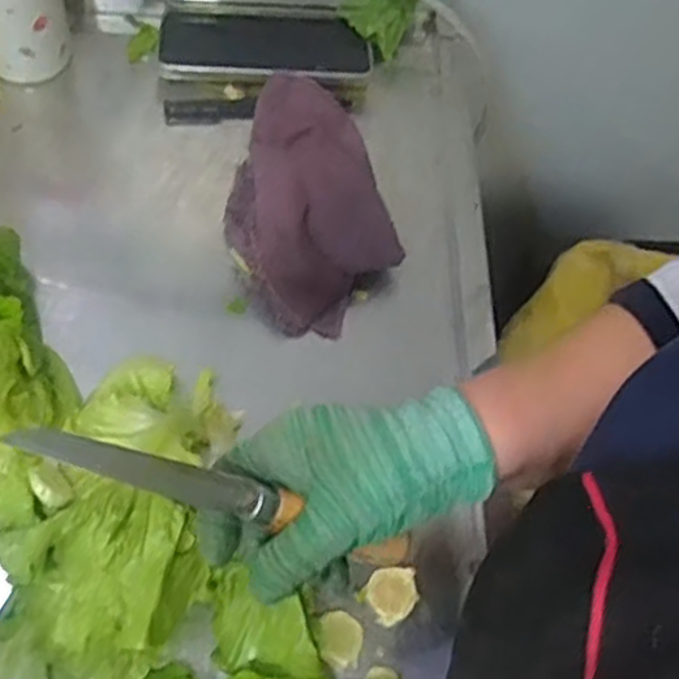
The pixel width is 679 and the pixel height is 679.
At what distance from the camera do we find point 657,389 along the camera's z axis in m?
0.295

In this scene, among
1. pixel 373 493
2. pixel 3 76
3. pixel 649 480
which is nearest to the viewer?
pixel 649 480

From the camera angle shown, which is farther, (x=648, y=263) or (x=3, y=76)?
(x=648, y=263)

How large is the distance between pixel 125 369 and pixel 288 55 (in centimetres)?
32.5

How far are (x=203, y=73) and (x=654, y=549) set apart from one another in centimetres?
49.5

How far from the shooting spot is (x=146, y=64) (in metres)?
0.643

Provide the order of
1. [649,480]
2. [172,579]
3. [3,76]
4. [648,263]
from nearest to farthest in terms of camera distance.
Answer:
[649,480] → [172,579] → [3,76] → [648,263]

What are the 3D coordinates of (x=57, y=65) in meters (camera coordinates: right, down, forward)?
(-0.212, -0.206, 0.626)

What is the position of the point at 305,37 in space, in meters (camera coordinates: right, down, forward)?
(-0.028, -0.242, 0.685)

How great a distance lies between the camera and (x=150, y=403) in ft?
1.626

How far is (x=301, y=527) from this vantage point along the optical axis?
13.73 inches

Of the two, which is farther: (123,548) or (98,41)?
(98,41)

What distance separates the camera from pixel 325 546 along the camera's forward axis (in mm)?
348

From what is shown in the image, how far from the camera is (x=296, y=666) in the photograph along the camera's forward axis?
43.7 cm

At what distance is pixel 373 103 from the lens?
673mm

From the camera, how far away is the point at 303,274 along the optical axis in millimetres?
536

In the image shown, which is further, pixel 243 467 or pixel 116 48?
pixel 116 48

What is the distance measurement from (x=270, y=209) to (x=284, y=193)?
1.6cm

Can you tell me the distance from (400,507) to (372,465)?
0.021m

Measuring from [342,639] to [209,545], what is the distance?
131mm

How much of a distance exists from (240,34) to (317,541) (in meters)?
0.477

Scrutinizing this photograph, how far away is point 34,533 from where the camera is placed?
15.87 inches

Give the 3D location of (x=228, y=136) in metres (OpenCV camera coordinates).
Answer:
(-0.083, -0.152, 0.631)
